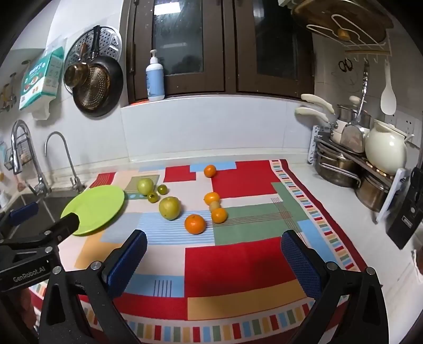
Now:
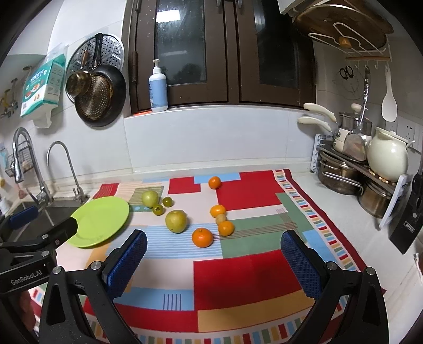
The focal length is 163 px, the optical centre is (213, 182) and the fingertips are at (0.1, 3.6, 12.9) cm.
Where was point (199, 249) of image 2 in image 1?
[192, 236]
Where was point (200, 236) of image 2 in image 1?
[192, 222]
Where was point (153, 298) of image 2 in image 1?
[143, 284]
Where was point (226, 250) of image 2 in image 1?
[219, 237]
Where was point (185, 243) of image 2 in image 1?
[178, 229]
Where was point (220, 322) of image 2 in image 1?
[210, 310]
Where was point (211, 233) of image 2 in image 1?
[204, 220]
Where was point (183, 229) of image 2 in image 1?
[176, 216]
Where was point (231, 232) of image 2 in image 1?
[225, 220]
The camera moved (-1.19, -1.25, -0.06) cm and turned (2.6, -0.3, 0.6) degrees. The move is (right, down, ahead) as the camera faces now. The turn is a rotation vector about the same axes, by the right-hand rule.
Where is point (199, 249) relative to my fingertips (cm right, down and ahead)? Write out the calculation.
In image 1: (192, 236)
Lens distortion: small
Corrected for the turn = (192, 236) rotated by (-2.6, 0.3, -0.6) degrees = (193, 245)
Shift in x = 193 - 199 = -6 px, too small to triangulate
Depth ≈ 30.8 cm
Right of the camera ≈ -2.8 cm
Down from the camera ≈ 13.6 cm
From the fingertips = (right, down, depth) - fingertips = (-2.8, 13.6, 30.8) - (0.1, 3.6, 12.9) = (-2.9, 10.0, 17.9) cm
Would the fingertips close on that exact spot? no
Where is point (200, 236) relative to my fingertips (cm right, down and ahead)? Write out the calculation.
In image 1: (192, 222)
Lens distortion: small
Corrected for the turn = (192, 222) rotated by (-2.6, 0.3, -0.6) degrees = (193, 230)
Shift in x = 193 - 200 = -7 px, too small to triangulate
Depth ≈ 30.4 cm
Right of the camera ≈ -2.6 cm
Down from the camera ≈ 10.6 cm
From the fingertips = (right, down, depth) - fingertips = (-2.6, 10.6, 30.4) - (0.1, 3.6, 12.9) = (-2.7, 7.0, 17.5) cm
Would the fingertips close on that exact spot? no
